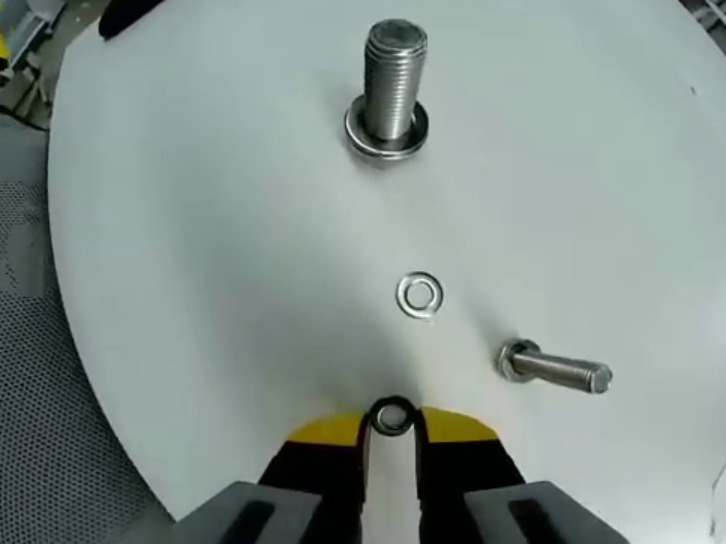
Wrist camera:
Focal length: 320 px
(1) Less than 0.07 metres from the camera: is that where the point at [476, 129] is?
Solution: no
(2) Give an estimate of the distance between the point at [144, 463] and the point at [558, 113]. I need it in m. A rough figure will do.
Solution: Around 0.31 metres.
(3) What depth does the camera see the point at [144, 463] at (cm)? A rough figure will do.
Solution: 12 centimetres or so.
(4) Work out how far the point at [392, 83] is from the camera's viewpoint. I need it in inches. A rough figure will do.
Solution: 4 inches or so.
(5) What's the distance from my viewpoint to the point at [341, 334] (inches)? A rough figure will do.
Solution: The depth is 5 inches.
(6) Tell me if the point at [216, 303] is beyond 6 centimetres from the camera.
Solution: yes
